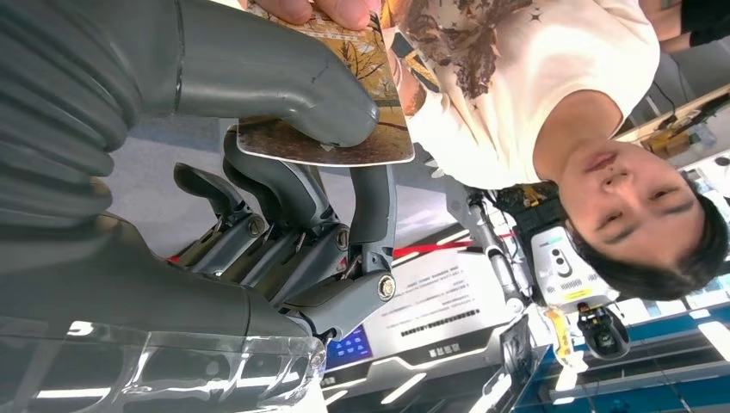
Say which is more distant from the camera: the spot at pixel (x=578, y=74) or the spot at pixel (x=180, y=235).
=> The spot at pixel (x=180, y=235)
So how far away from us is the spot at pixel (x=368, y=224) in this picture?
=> Around 142 mm
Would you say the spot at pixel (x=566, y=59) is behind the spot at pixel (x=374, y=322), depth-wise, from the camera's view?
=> No
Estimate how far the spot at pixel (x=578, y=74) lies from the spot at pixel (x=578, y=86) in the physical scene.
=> Around 21 mm
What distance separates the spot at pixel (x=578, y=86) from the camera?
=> Around 636 mm
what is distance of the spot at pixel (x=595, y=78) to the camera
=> Around 635 mm
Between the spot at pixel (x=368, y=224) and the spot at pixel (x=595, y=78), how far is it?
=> Around 676 mm
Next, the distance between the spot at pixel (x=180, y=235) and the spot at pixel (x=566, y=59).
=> Around 2642 mm
